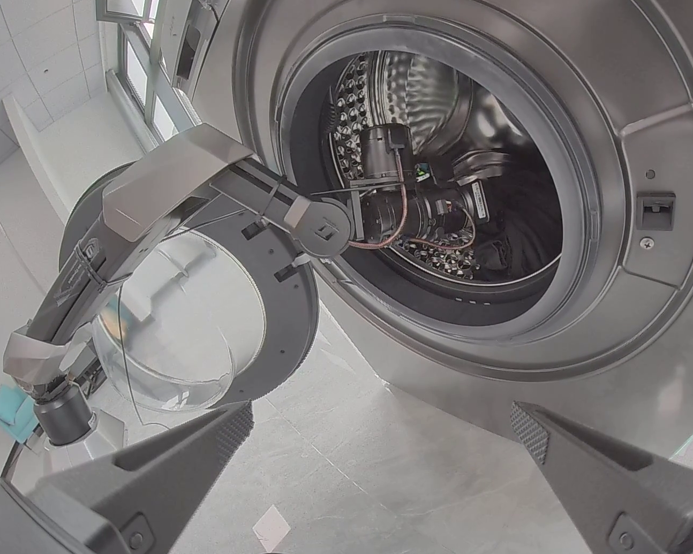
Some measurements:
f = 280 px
Is pixel (579, 370) further back in the scene than pixel (487, 42)?
1: Yes
2: No
Answer: 1
Depth check: is pixel (607, 170) in front of pixel (340, 468) from the camera's point of view?
1: Yes
2: No
Answer: 1
Camera distance of pixel (284, 253)?
1: 247 millimetres
2: 922 millimetres
3: 594 millimetres
4: 383 millimetres
Answer: 4
How far is pixel (526, 338) from where the picture was taken?
1: 120 millimetres
2: 65 millimetres
3: 35 millimetres
4: 224 millimetres
Answer: 4
Find the distance between pixel (536, 337) and the camera.
1: 141 millimetres
2: 215 millimetres
Answer: 2
